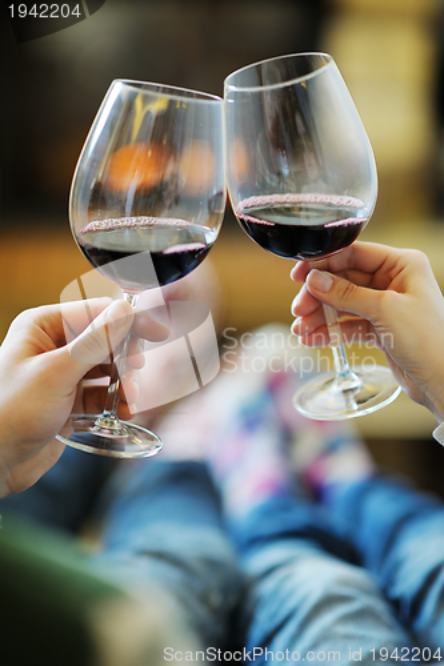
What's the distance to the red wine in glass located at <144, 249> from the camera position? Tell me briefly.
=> Its depth is about 0.403 m.
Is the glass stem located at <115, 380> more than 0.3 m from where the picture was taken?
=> Yes.
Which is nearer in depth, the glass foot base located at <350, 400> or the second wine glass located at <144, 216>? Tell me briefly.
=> Looks like the second wine glass.
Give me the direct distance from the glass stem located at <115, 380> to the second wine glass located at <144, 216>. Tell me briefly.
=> About 0.110 m.
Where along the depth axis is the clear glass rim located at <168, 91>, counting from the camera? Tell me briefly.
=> 0.400 m or so.
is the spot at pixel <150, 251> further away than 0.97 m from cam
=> No.
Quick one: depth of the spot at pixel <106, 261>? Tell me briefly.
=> Estimated at 0.415 m.
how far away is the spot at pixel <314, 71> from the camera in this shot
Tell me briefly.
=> It's about 0.429 m away.
